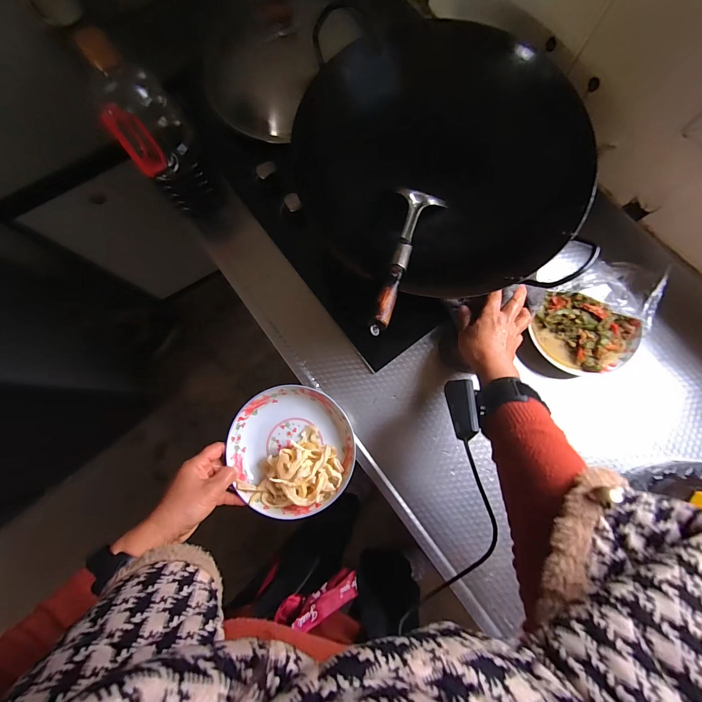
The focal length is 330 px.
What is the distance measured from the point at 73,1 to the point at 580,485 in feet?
3.727

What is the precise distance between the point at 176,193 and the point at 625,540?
70.2cm

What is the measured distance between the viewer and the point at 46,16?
615 mm

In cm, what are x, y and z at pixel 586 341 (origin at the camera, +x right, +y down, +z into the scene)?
(36.1, -1.5, 50.0)

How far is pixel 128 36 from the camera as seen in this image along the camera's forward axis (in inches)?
25.72

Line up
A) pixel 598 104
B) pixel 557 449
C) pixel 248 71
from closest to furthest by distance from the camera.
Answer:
pixel 557 449 → pixel 598 104 → pixel 248 71

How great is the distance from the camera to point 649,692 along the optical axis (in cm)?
14.4

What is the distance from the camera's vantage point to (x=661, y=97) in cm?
41.3

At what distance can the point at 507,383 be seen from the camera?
37.5cm

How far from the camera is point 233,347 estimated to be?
4.408 ft

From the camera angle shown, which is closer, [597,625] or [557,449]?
[597,625]

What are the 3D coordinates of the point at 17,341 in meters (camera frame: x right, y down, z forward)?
(-1.023, -0.028, 1.000)

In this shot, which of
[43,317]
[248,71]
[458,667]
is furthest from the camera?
[43,317]

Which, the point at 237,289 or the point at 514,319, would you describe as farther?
the point at 237,289

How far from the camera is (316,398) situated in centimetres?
45.4

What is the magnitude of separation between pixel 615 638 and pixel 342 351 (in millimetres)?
439

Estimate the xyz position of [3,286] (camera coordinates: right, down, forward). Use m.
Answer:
(-1.027, -0.192, 0.964)

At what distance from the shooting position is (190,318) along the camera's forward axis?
4.098 feet

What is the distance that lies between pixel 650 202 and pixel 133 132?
755mm

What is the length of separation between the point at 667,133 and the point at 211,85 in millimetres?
716

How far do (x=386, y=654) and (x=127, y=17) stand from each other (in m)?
1.018

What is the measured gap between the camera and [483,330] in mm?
444

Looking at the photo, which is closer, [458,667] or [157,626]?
[458,667]
